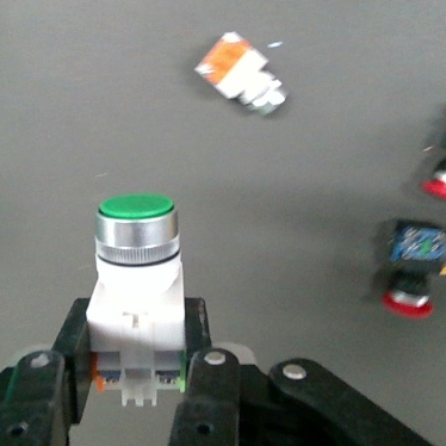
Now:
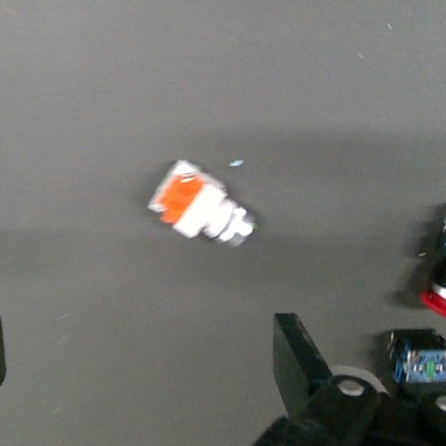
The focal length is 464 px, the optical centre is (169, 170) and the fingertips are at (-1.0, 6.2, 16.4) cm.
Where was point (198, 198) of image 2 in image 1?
[241, 61]
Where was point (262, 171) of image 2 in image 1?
[297, 53]
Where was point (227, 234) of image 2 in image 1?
[260, 101]
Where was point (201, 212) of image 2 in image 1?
[241, 75]
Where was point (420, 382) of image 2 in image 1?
[415, 259]
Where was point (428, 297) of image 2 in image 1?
[430, 183]
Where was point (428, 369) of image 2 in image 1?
[424, 247]
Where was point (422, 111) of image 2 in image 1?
[442, 13]
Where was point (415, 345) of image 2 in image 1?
[414, 226]
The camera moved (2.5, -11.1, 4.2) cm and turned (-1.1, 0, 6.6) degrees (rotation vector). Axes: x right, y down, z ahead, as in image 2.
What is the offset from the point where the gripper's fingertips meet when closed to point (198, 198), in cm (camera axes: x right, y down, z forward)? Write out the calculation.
Match in image 1: (241, 61)
Lens distortion: small
With the camera's turn undone = (241, 61) rotated by (1.1, 0, -6.6) degrees = (228, 44)
Disparity in y = 44 - 198 = -154 px
Pixels from centre = 44 - 170 = -126 px
Depth = (focal length * move down - pixels from centre * move ahead) / disparity = (464 * (-11.1) - (-126) * 4.2) / (-154) = (-5150.4 - (-529.2)) / (-154) = -4621.2 / (-154) = 30.0 cm
Right of the camera = (x - centre x) * depth / focal length = (198 - 169) * 30.0 / 464 = 1.9 cm
Down from the camera = (y - centre y) * depth / focal length = (198 - 170) * 30.0 / 464 = 1.8 cm
From the fingertips = (right, down, depth) - fingertips = (1.9, 1.8, 30.0) - (-1.0, 6.2, 16.4) = (2.9, -4.4, 13.6) cm
Between the fingers? no
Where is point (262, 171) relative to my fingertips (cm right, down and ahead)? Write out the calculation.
Match in image 1: (297, 53)
Lens distortion: small
With the camera's turn undone = (297, 53) rotated by (1.1, 0, -6.6) degrees = (283, 29)
Disparity in y = 29 - 171 = -142 px
Pixels from centre = 29 - 170 = -141 px
Depth = (focal length * move down - pixels from centre * move ahead) / disparity = (464 * (-11.1) - (-141) * 4.2) / (-142) = (-5150.4 - (-592.2)) / (-142) = -4558.2 / (-142) = 32.1 cm
Right of the camera = (x - centre x) * depth / focal length = (262 - 169) * 32.1 / 464 = 6.4 cm
Down from the camera = (y - centre y) * depth / focal length = (171 - 170) * 32.1 / 464 = 0.1 cm
From the fingertips = (right, down, depth) - fingertips = (6.4, 0.1, 32.1) - (-1.0, 6.2, 16.4) = (7.4, -6.1, 15.7) cm
Between the fingers? no
